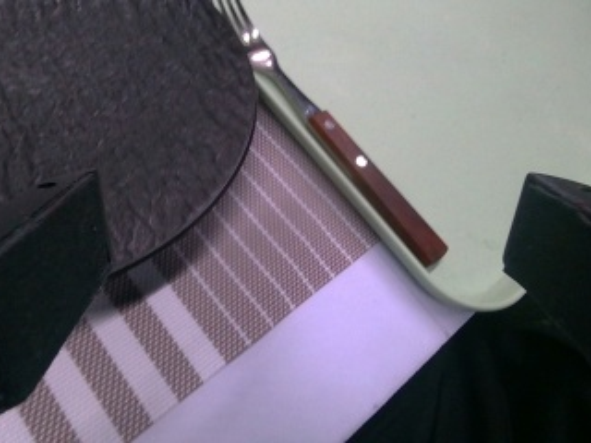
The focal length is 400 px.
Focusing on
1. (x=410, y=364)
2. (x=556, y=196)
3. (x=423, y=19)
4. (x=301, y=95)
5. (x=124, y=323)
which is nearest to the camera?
(x=556, y=196)

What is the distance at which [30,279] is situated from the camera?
0.062 metres

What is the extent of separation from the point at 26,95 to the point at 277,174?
12.8 cm

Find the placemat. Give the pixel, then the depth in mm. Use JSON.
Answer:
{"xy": [259, 268], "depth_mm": 183}

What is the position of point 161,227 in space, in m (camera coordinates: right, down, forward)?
(-0.054, 0.003, 0.159)

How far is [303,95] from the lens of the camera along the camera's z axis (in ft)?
0.746

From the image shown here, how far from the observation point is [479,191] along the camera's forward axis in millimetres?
229

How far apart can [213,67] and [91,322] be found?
0.451ft

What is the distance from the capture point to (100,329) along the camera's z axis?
155mm

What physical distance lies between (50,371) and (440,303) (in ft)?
0.561

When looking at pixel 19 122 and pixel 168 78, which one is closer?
pixel 19 122

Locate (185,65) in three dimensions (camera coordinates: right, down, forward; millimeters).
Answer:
(-58, -82, 208)

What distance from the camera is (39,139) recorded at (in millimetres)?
178

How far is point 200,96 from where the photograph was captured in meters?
0.200

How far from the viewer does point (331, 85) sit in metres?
0.239

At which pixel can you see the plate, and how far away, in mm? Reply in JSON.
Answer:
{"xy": [58, 102], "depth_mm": 189}

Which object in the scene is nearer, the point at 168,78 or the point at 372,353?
the point at 372,353

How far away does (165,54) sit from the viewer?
0.690 feet

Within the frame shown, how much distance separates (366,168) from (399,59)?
4.04 inches
